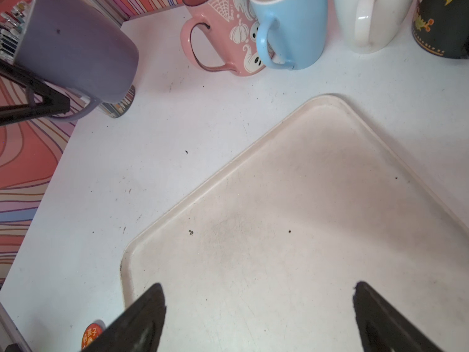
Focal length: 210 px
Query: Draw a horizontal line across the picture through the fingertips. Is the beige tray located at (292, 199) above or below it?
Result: In the picture, the beige tray located at (292, 199) is above the fingertips.
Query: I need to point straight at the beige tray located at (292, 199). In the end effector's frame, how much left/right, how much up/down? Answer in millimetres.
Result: The alignment correction needed for the beige tray located at (292, 199) in the gripper frame is 46 millimetres to the right and 46 millimetres down.
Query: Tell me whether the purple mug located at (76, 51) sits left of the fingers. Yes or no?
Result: Yes.
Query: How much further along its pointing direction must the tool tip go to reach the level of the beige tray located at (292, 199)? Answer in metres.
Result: 0.144 metres forward.
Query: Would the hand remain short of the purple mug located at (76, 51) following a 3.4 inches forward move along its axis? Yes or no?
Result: Yes.
